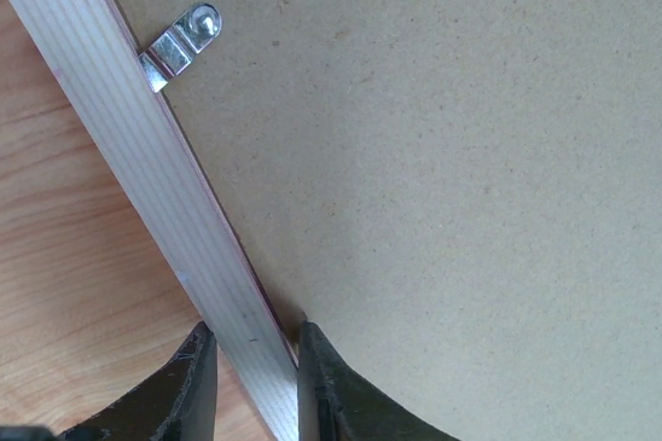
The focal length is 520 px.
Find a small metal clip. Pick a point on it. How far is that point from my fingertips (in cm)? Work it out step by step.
Where the fingertips would meet: pixel (258, 333), depth ≈ 14.9 cm
Small metal clip: pixel (184, 40), depth ≈ 11.0 cm
Ahead = object depth - fingertip depth = 11.0 - 14.9 = -3.9 cm
Right of the fingertips ≈ -1.5 cm
Down from the fingertips ≈ -6.7 cm
Distance = √(ahead² + right² + down²) = √((-3.9)² + (-1.5)² + (-6.7)²) = 7.9 cm
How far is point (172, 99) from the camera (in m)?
0.12
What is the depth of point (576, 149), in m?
0.14
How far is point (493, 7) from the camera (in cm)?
11.9
